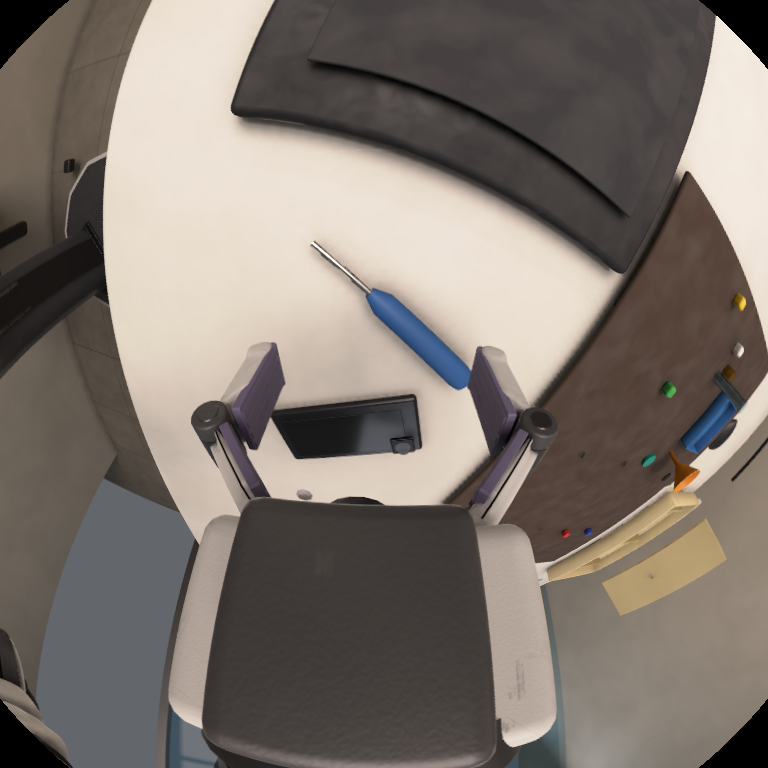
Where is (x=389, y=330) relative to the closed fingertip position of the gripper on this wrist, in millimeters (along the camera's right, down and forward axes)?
(9, -40, 131)

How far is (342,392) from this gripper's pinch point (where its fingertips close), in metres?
0.184

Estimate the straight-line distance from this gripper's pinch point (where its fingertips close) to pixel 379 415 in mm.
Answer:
187

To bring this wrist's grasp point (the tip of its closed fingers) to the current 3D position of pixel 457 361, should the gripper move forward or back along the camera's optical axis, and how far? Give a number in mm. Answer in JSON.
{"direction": "forward", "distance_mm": 129}

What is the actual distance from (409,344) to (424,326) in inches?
0.78

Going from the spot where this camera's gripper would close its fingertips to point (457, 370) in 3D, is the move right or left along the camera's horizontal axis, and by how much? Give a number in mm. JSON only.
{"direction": "right", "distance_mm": 70}

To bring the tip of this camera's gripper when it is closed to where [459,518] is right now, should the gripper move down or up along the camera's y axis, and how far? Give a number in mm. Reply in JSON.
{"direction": "down", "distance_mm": 25}

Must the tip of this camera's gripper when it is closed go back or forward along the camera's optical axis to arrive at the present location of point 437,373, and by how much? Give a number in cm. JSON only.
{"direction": "forward", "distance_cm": 13.7}

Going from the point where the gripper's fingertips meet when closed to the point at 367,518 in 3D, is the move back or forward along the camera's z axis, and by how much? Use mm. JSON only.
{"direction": "back", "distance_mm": 102}

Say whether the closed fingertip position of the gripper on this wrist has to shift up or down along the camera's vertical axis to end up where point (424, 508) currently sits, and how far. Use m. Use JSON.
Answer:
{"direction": "down", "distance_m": 0.024}

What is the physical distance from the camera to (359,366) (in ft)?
0.960

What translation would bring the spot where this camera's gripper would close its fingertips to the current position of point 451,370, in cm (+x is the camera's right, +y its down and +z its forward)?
(6.4, -0.4, 12.7)

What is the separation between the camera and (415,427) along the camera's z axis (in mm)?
334

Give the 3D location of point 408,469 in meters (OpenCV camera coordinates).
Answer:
(0.034, 0.119, 0.405)

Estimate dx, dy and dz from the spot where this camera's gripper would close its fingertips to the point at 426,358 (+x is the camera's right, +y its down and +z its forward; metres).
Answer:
(0.041, -0.014, 0.121)

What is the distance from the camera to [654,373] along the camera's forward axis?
0.267m

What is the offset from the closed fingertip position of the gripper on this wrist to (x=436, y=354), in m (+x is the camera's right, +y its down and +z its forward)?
(0.049, -0.018, 0.117)

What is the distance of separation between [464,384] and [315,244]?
0.179m

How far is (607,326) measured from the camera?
233 mm

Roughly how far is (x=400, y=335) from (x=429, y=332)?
0.025 meters
